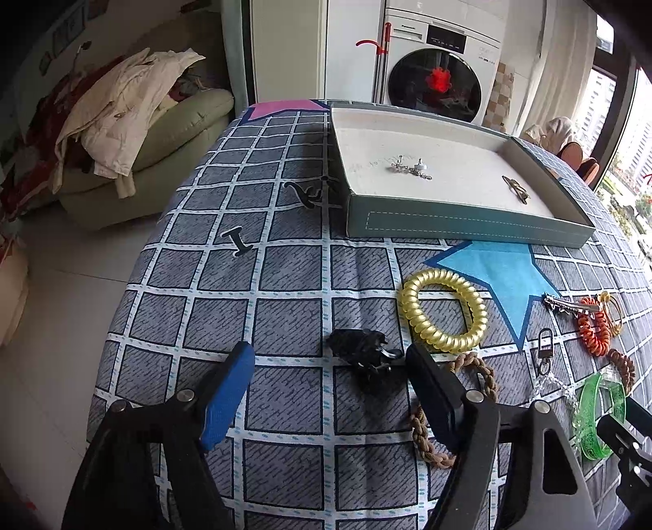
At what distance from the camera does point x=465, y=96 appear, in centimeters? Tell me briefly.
Point x=465, y=96 is at a depth of 88.9 cm.
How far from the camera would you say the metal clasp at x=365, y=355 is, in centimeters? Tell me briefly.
The metal clasp at x=365, y=355 has a depth from the camera of 11.6 cm.
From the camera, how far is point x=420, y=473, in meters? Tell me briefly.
Point x=420, y=473 is at a depth of 0.086 m.
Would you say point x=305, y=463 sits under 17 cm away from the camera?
Yes
